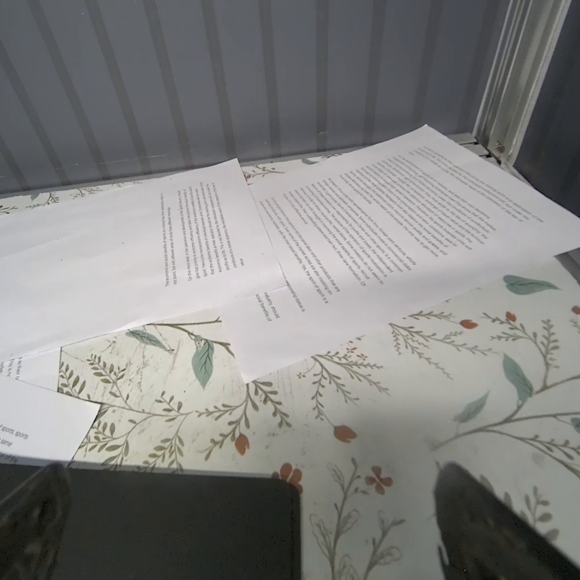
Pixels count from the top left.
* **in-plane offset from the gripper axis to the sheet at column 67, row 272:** left: 165 millimetres and down: 60 millimetres
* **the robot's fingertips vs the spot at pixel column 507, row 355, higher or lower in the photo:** lower
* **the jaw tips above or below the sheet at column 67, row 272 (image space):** below
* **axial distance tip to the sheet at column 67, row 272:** 236 millimetres
